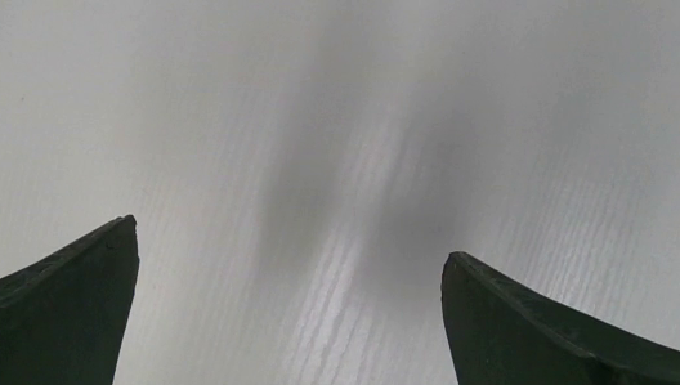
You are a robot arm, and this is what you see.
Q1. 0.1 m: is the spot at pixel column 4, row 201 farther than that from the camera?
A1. yes

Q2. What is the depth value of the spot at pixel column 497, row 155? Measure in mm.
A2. about 228 mm

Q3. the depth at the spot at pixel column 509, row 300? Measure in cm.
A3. about 10.7 cm

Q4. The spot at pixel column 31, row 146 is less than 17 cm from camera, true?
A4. no

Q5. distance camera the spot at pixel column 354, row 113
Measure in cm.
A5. about 23.7 cm

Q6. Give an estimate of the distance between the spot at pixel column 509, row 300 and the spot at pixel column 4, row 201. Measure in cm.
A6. about 25.6 cm

